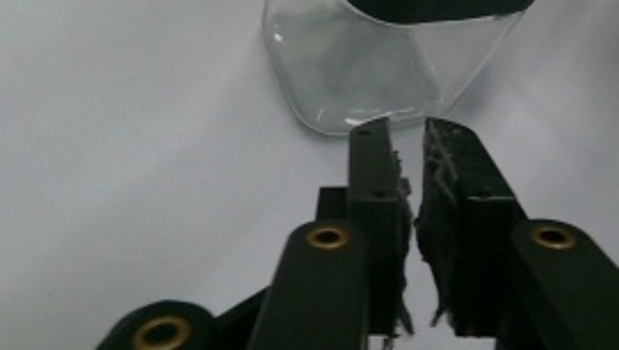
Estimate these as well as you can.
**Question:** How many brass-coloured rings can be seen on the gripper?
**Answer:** There are three brass-coloured rings on the gripper.

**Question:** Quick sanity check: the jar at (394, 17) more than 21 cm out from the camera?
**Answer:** No.

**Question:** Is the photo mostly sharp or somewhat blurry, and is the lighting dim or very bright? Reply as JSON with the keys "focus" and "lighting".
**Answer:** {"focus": "somewhat blurry", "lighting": "dim"}

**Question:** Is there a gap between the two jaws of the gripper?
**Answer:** Yes, a narrow one.

